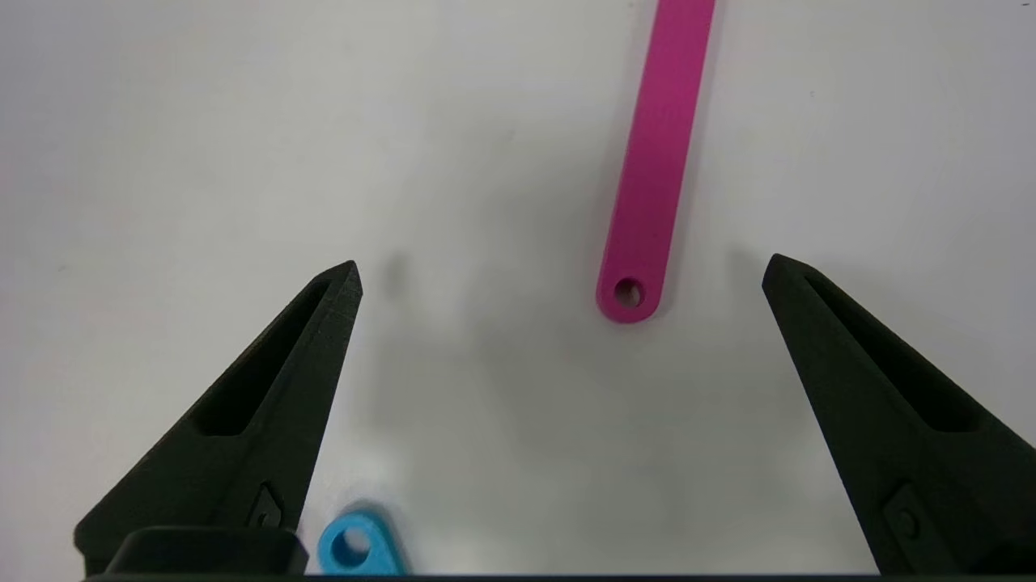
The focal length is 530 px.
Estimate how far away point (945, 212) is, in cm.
16.3
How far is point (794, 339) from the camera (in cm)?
11.5
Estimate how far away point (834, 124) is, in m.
0.168
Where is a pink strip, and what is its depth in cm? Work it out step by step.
Position in the image: (634, 261)
Opposite edges: (627, 153), (685, 165)
Size in the image = sqrt((685 - 627)^2 + (165 - 153)^2) = 59 px
Actual size: about 1.8 cm
Distance from the camera = focal length * actual size / size in the image = 530 * 1.8 / 59 = 16.2 cm
